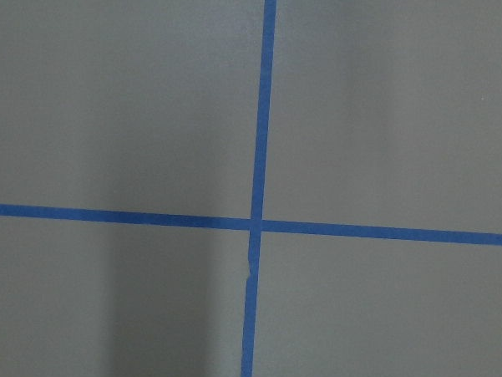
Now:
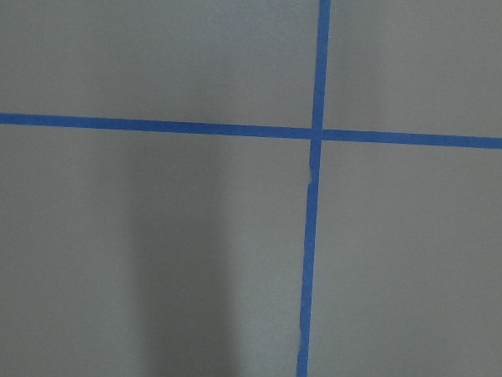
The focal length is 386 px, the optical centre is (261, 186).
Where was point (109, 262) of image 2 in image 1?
[32, 361]
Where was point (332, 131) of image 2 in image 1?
[272, 222]
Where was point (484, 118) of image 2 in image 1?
[431, 209]
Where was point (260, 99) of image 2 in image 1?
[196, 187]
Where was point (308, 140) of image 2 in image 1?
[248, 231]
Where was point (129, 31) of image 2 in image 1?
[59, 115]
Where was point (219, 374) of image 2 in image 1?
out of view
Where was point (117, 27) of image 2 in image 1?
[46, 111]
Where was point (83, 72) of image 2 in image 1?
[9, 157]
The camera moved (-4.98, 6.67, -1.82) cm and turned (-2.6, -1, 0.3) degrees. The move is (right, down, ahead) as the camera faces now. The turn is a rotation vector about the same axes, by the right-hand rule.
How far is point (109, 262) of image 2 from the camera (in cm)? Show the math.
In image 1: (32, 361)
Lens distortion: small
With the camera's turn undone = (32, 361) rotated by (2.6, 1, -0.3) degrees = (46, 340)
Shift in y = 340 - 262 = 78 px
Pixels from centre = 340 - 186 = 154 px
Depth = (focal length * move down - pixels from centre * move ahead) / shift = (386 * 6.67 - 154 * (-1.82)) / 78 = (2574.62 - (-280.28)) / 78 = 2854.9 / 78 = 36.6 cm
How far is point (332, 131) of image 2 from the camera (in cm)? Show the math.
In image 1: (272, 222)
Lens distortion: small
With the camera's turn undone = (272, 222) rotated by (2.6, 1, -0.3) degrees = (279, 204)
Shift in y = 204 - 131 = 73 px
Pixels from centre = 204 - 186 = 18 px
Depth = (focal length * move down - pixels from centre * move ahead) / shift = (386 * 6.67 - 18 * (-1.82)) / 73 = (2574.62 - (-32.76)) / 73 = 2607.38 / 73 = 35.7 cm
